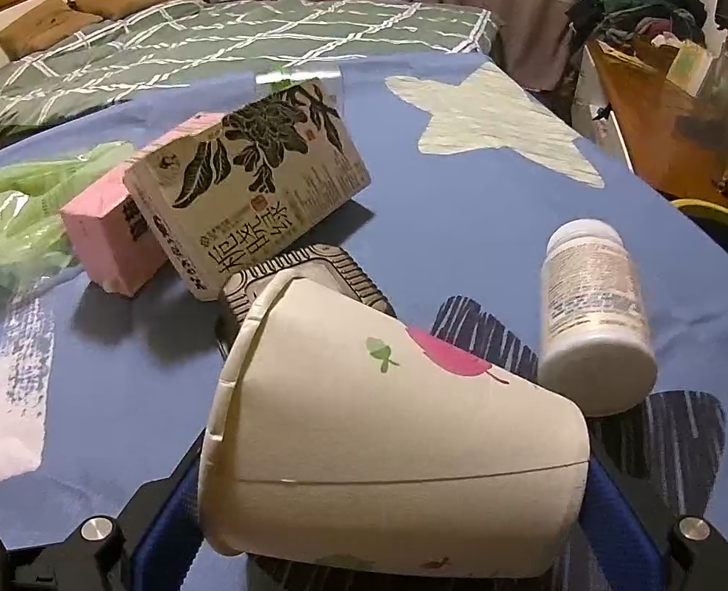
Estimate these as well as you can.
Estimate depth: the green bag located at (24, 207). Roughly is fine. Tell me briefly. Approximately 0.25 m.
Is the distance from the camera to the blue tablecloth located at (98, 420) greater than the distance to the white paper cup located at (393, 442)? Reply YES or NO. YES
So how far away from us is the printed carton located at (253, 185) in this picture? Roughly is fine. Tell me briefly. Around 0.21 m.
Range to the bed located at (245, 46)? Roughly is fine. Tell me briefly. The depth is 1.29 m.
